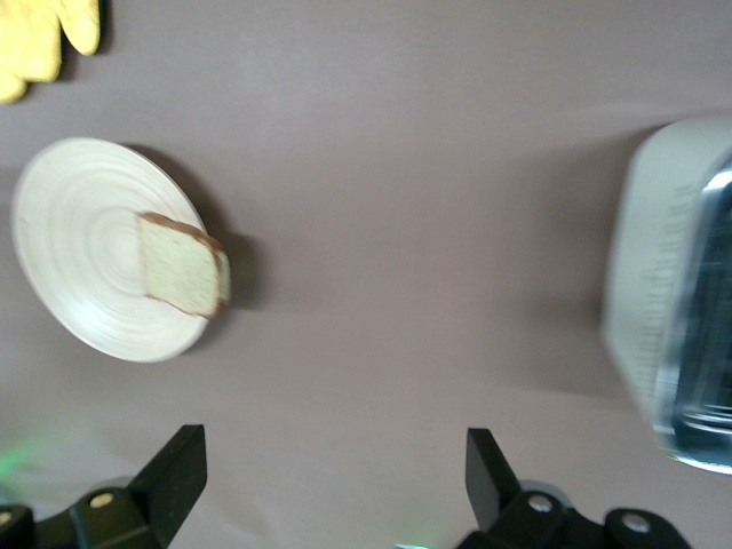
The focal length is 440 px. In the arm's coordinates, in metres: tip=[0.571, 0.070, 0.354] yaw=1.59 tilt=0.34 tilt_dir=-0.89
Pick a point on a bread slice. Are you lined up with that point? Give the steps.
Bread slice: at (184, 262)
Spot straight below the gripper: (441, 230)
Error right in the image: about -0.303 m
Error up in the image: about -0.041 m
Image right, in the arm's axes = (cos(yaw), sin(yaw)) = (cos(1.59), sin(1.59)) = (-0.019, 1.000)
Image up, in the arm's axes = (-sin(yaw), cos(yaw)) = (-1.000, -0.019)
Move = error right * image right + error up * image up = -0.303 * (-0.019, 1.000) + (-0.041) * (-1.000, -0.019) = (0.047, -0.302) m
New position = tip + move = (0.571, 0.070) + (0.047, -0.302) = (0.618, -0.232) m
Length of the move = sqrt(0.047^2 + (-0.302)^2) = 0.306 m
Lined up (within 0.02 m)? 0.306 >= 0.02, so no
